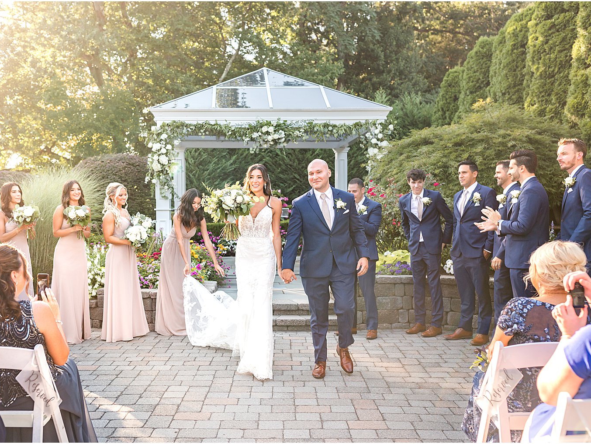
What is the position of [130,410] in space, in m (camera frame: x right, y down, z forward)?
(-1.37, 1.55, 4.43)

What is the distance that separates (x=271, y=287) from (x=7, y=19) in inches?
880

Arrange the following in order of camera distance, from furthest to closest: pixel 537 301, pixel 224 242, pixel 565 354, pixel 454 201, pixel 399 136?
pixel 399 136, pixel 224 242, pixel 454 201, pixel 537 301, pixel 565 354

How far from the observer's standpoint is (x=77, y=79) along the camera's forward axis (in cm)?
2192

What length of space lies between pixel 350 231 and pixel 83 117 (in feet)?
60.0

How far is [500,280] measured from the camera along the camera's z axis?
6409 millimetres

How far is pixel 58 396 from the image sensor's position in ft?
10.1

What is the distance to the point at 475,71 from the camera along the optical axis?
1664cm

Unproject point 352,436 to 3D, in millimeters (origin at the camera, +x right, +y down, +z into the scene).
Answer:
(412, 1547, 3892)

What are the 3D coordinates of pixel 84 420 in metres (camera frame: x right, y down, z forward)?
(-1.34, 1.26, 3.40)

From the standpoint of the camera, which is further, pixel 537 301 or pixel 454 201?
pixel 454 201

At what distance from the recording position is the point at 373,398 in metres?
4.73

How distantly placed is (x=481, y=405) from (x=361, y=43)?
24.2 m

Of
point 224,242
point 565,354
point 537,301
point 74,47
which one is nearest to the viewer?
point 565,354

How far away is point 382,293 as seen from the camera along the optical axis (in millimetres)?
7678

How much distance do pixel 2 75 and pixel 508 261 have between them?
22325mm

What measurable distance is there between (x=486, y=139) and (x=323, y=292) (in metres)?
4.73

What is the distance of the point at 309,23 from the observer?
984 inches

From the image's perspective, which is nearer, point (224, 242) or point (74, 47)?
point (224, 242)

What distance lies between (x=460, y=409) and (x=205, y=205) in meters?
3.43

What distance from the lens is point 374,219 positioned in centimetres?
720

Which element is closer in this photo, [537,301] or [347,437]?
[537,301]

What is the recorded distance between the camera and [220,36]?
77.6 feet
